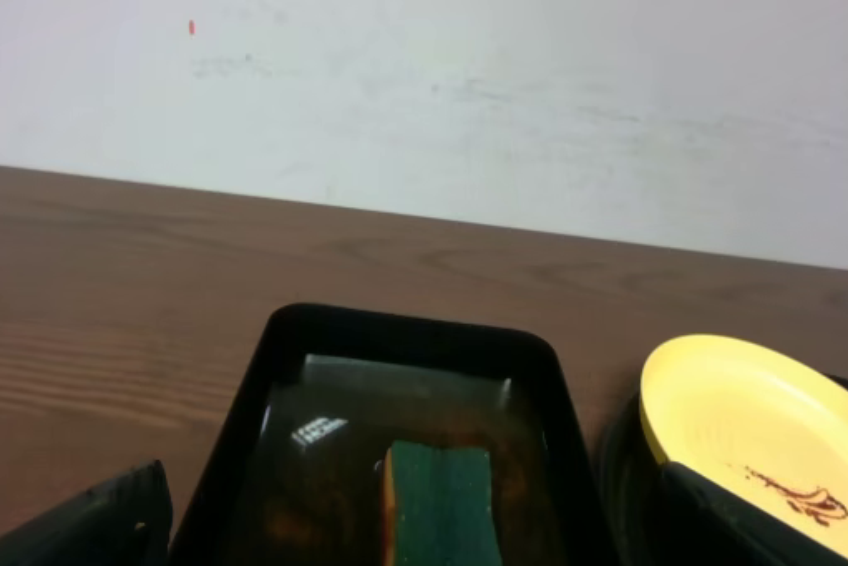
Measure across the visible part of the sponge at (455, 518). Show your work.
True span ≈ 4.5 cm
Edges: (396, 519), (492, 518)
Apparent span = √((492 - 396)² + (519 - 518)²) = 96 px
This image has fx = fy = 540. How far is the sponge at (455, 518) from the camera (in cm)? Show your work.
Distance from the camera = focal length × true span / apparent span = 540 × 4.5 / 96 = 25.3 cm
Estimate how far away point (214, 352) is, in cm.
36.8
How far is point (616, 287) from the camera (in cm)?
53.4
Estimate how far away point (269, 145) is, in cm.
55.9
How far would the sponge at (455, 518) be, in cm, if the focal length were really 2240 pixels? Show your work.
Distance from the camera = focal length × true span / apparent span = 2240 × 4.5 / 96 = 105.0 cm
